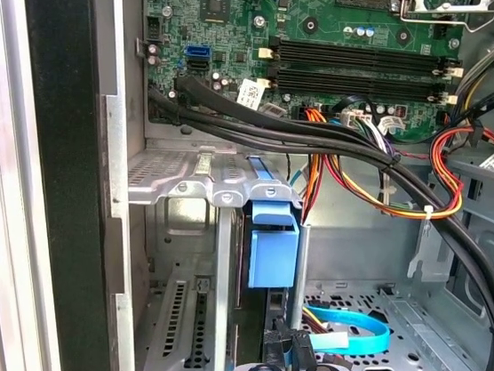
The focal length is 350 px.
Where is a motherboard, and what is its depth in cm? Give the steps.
Pixel: (322, 42)
Opposite edges: (144, 56), (458, 61)
Size in the image = √((458 - 144)² + (61 - 56)²) = 314 px
Actual size ≈ 23.7 cm
Distance = focal length · actual size / size in the image = 350 · 23.7 / 314 = 26.4 cm
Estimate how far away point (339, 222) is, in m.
0.329
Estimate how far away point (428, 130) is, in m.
0.296
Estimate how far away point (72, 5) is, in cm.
10.6
